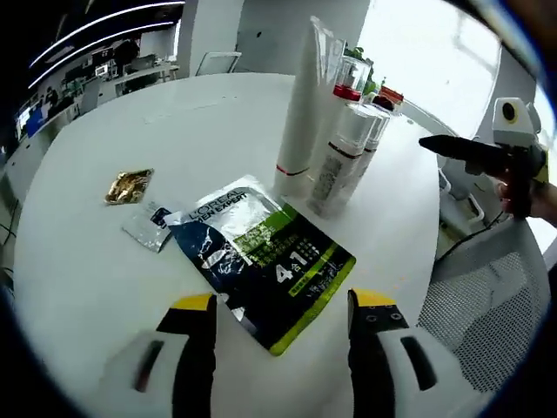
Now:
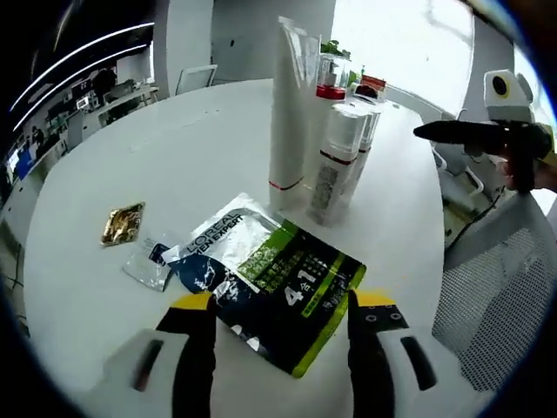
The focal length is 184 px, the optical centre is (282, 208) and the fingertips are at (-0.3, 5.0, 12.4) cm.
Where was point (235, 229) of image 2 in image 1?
[238, 204]
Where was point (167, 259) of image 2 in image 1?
[168, 222]
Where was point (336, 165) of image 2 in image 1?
[341, 158]
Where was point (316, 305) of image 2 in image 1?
[303, 286]
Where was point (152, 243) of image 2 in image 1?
[155, 206]
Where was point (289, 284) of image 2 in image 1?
[281, 262]
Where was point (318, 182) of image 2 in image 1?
[322, 173]
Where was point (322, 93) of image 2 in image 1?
[339, 92]
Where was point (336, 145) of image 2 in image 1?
[344, 139]
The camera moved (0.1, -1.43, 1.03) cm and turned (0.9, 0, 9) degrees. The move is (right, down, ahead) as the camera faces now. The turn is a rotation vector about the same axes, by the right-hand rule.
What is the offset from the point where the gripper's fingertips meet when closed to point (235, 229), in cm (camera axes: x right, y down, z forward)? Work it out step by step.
Same point in image 1: (238, 204)
Lens distortion: small
Without the rotation = (238, 204) rotated by (-0.9, 0, -9) degrees = (238, 214)
Disparity in y = 214 − 229 = -15 px
Pixels from centre = 214 − 208 = 6 px
Depth = (focal length × move down − pixels from centre × move ahead) / disparity = (184 × (-1.43) − 6 × 1.03) / (-15) = (-263.12 − 6.18) / (-15) = -269.3 / (-15) = 18.0 cm
Right of the camera = (x − centre x) × depth / focal length = (235 − 282) × 18.0 / 184 = -4.6 cm
Down from the camera = (y − centre y) × depth / focal length = (229 − 208) × 18.0 / 184 = 2.1 cm
From the fingertips = (right, down, depth) − fingertips = (-4.6, 2.1, 18.0) − (-0.3, 5.0, 12.4) = (-4.3, -2.9, 5.6) cm
Would closing now pinch that exact spot? no
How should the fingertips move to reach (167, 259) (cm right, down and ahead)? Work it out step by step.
Same point in image 1: (168, 222)
Lens distortion: too large to triangulate
Estimated depth ≈ 15.0 cm
Right of the camera ≈ -11.3 cm
Down from the camera ≈ 5.0 cm
From the fingertips = (right, down, depth) − fingertips = (-11.3, 5.0, 15.0) − (-0.3, 5.0, 12.4) = (-11.0, 0.0, 2.6) cm
Would closing now pinch that exact spot? no
